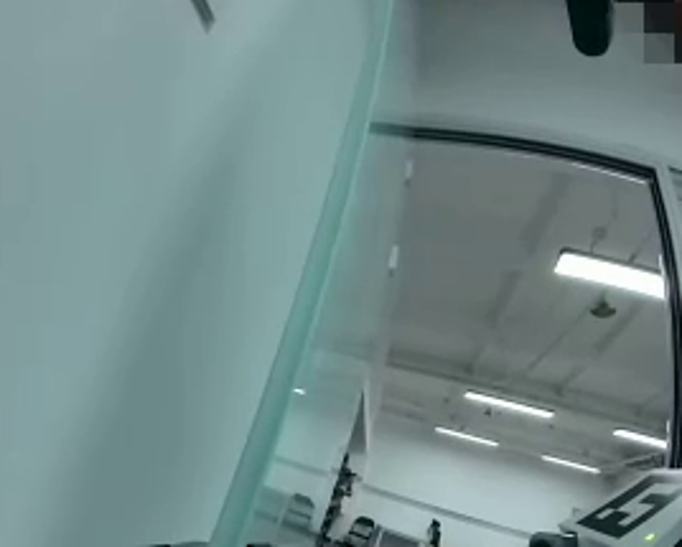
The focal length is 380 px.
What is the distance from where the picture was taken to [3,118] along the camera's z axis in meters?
0.130

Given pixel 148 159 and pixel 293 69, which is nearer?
pixel 148 159

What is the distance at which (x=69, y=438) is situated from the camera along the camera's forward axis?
17.1cm

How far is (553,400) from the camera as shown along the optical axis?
4.776 m

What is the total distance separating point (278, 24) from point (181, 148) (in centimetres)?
22.9

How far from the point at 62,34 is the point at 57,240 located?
0.110 metres

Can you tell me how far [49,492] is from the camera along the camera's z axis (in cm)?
15.4

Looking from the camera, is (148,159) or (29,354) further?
(148,159)

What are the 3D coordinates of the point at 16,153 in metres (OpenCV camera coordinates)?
(-0.142, -0.065, 0.138)

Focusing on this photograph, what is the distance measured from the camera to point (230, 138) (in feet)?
1.063

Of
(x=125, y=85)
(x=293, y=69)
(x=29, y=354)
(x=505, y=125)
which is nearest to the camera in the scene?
(x=29, y=354)

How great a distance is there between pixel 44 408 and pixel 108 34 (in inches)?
8.66

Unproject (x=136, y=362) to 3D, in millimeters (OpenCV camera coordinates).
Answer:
(-137, 58, 230)

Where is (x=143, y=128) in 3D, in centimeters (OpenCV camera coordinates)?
(-11.7, -9.8, 22.2)

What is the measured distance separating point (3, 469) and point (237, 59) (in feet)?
1.183

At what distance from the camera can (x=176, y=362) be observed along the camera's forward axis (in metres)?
0.274

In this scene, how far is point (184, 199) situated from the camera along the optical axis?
0.270m

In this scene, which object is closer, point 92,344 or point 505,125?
point 92,344

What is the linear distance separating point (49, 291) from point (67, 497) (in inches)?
5.28

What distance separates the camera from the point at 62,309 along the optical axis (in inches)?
6.63

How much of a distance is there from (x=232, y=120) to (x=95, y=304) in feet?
0.676

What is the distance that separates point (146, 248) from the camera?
233mm

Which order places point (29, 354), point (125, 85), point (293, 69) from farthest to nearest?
1. point (293, 69)
2. point (125, 85)
3. point (29, 354)
